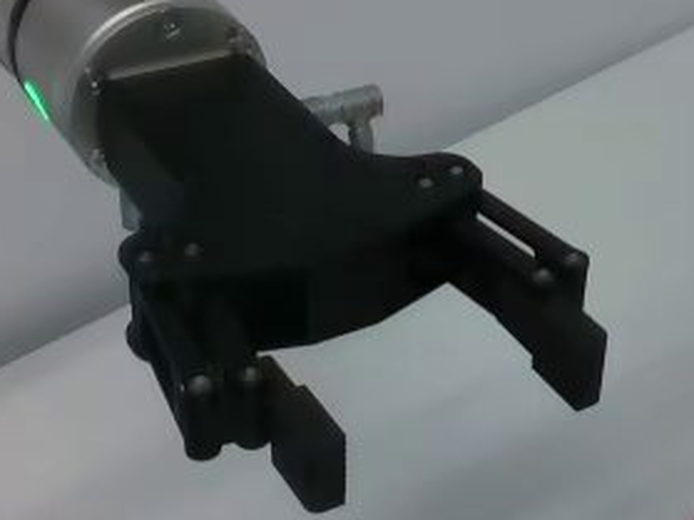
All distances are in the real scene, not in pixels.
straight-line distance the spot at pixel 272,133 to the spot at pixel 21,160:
50 cm
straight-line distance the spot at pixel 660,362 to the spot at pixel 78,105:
27 cm
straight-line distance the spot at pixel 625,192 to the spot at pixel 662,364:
17 cm
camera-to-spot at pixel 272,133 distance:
36 cm
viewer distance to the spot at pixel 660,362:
56 cm
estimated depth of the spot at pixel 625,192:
71 cm
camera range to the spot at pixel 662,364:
56 cm
